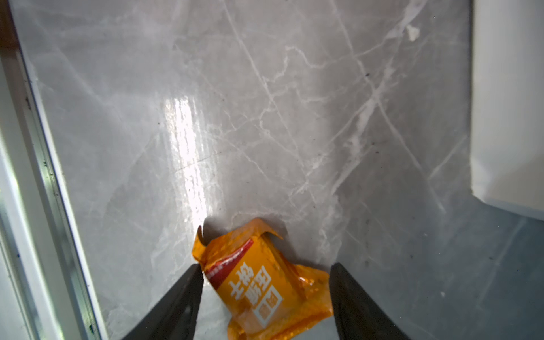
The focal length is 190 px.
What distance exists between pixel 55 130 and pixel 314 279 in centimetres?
15.8

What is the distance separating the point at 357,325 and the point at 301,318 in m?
0.05

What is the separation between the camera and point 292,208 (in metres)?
0.11

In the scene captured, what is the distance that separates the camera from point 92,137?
0.338 feet

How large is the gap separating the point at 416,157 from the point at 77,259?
0.20 m

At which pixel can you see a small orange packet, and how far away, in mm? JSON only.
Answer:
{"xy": [265, 282], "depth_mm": 88}

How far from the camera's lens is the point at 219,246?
0.321 feet

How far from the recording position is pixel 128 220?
0.353ft

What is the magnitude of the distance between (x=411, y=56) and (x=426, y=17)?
0.061ft

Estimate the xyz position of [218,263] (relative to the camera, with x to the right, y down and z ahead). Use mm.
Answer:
(-22, 43, 88)

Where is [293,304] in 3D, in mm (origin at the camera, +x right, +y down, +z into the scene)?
(14, 63, 91)

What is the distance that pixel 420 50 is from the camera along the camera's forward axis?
0.10 m

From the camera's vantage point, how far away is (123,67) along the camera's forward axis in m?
0.10

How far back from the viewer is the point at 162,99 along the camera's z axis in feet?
0.33

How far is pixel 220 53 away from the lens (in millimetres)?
98
